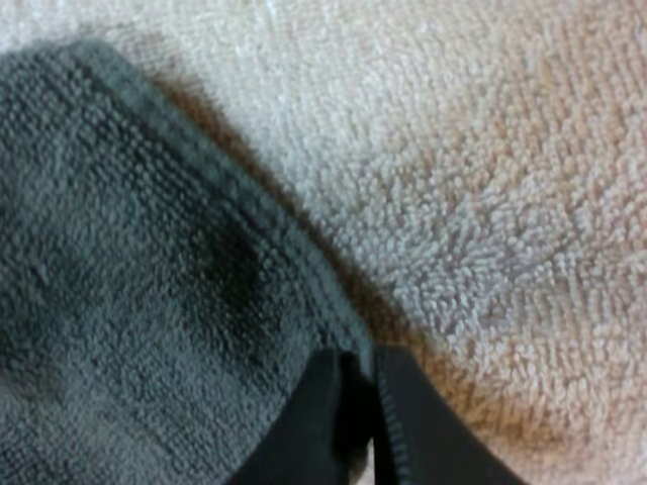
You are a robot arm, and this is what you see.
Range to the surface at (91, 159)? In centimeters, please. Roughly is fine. 14 centimeters
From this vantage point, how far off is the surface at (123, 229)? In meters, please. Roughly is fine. 0.14 meters
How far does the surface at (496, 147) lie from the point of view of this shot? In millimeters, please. 131 millimeters
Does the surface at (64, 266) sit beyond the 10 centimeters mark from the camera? yes
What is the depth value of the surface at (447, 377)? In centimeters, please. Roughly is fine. 14 centimeters
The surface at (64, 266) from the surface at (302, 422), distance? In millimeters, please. 85 millimeters
